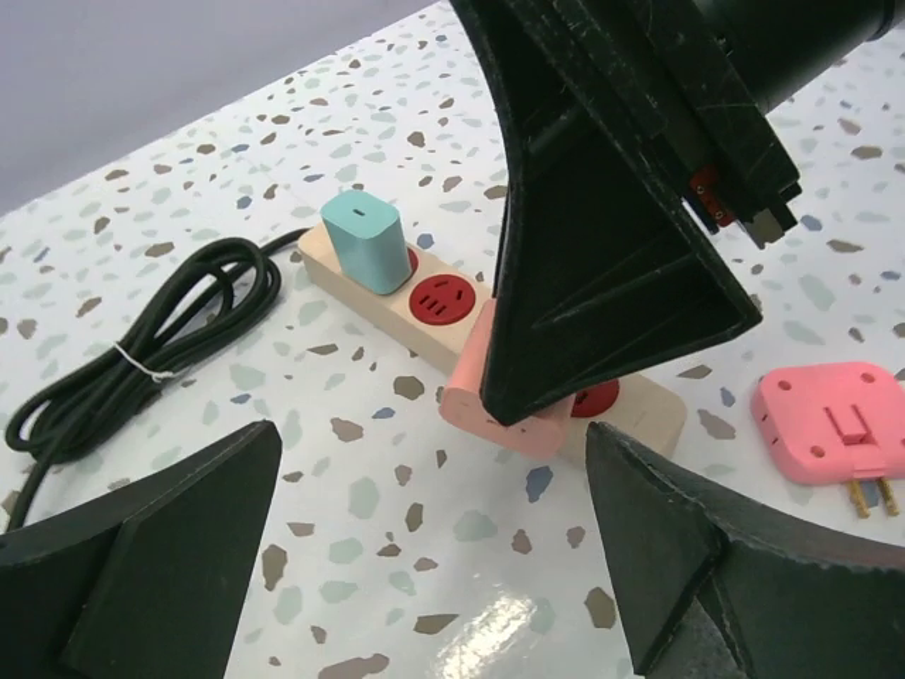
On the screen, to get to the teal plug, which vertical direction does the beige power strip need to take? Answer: Up
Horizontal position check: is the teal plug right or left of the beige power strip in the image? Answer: Left
